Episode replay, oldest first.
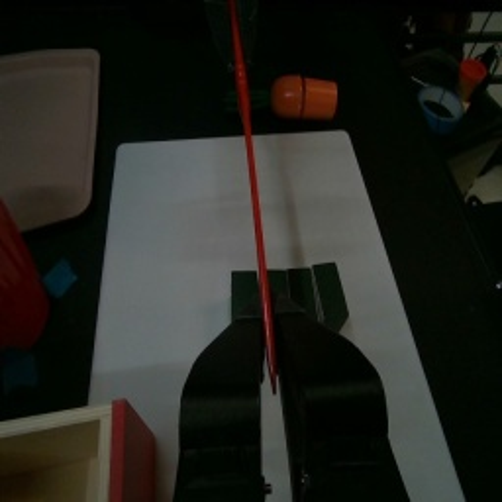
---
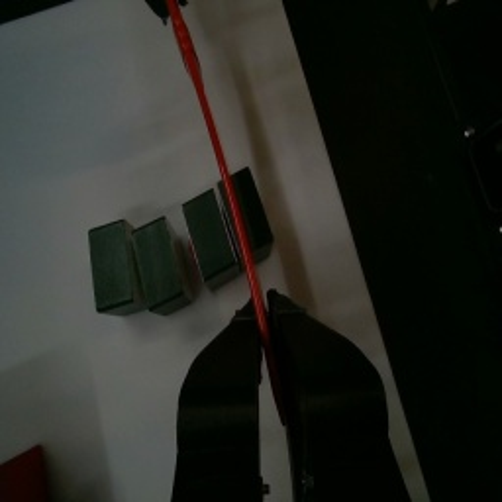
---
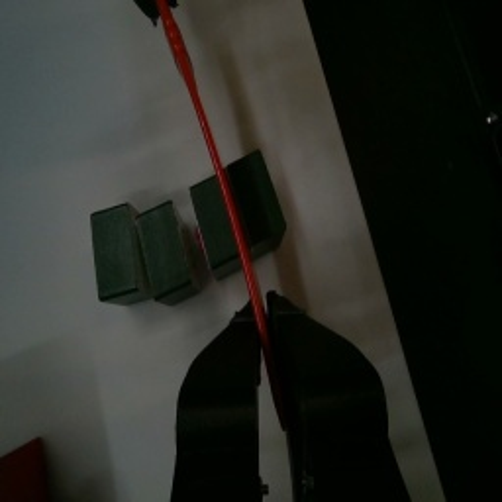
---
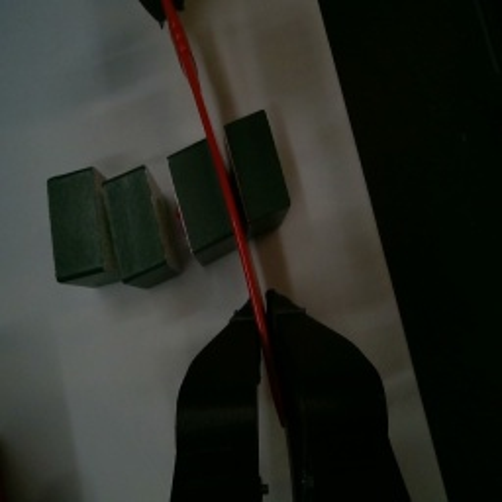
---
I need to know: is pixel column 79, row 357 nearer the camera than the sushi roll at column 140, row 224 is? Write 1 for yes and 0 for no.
0
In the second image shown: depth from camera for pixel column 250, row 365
Roughly 8 centimetres from the viewpoint.
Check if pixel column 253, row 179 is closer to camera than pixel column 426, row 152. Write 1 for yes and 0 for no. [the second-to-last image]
1
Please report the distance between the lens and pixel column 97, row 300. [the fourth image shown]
The depth is 17 centimetres.
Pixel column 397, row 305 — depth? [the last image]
Estimated at 18 centimetres.
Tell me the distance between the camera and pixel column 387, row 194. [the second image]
It's roughly 22 centimetres from the lens.
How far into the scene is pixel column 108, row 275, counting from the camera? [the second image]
Looks like 18 centimetres.
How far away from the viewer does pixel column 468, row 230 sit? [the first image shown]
Roughly 33 centimetres from the viewpoint.
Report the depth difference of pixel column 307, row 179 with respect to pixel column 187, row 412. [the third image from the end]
by 15 centimetres
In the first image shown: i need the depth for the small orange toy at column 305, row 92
Roughly 34 centimetres.
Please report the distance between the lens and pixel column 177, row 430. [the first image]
Pixel column 177, row 430 sits about 23 centimetres away.
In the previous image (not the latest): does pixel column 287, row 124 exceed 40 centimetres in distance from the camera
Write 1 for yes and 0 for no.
0
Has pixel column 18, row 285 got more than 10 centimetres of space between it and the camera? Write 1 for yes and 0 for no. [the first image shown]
1
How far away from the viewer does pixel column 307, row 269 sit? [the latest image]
Roughly 18 centimetres.
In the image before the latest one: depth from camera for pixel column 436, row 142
Around 21 centimetres.
